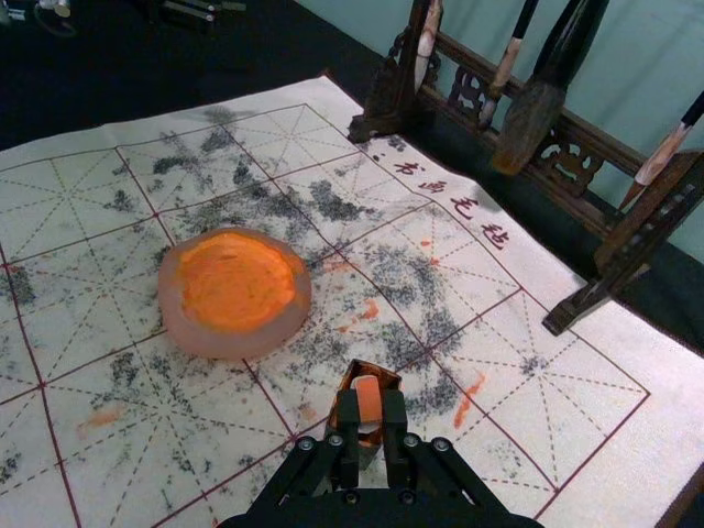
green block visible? no
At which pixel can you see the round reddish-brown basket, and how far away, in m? I don't see the round reddish-brown basket anywhere in the frame.
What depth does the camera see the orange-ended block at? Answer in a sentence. The orange-ended block lies at roughly 0.155 m from the camera.
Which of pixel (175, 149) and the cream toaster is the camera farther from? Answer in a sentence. The camera can't see the cream toaster from here.
